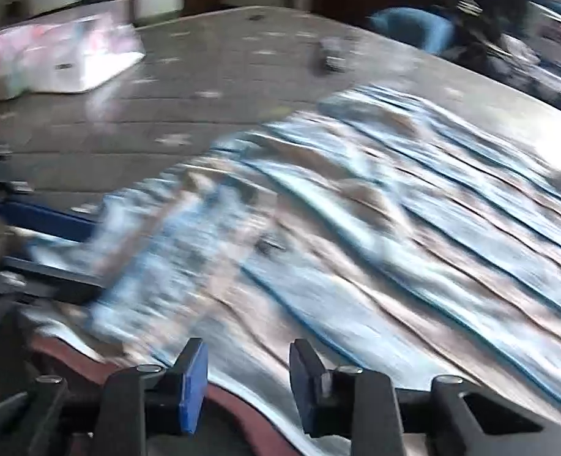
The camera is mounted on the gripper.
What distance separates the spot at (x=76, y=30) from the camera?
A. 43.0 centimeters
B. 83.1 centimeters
A
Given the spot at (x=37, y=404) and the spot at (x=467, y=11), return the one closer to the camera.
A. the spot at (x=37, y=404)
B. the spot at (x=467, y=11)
A
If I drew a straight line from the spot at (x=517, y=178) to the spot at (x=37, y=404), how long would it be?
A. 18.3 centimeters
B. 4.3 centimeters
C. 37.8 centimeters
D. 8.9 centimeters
C
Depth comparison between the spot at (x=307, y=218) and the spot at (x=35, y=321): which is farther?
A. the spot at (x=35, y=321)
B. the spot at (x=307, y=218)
B
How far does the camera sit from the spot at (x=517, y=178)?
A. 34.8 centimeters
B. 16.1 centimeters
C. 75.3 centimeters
A
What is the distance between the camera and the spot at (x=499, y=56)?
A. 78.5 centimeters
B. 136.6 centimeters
B
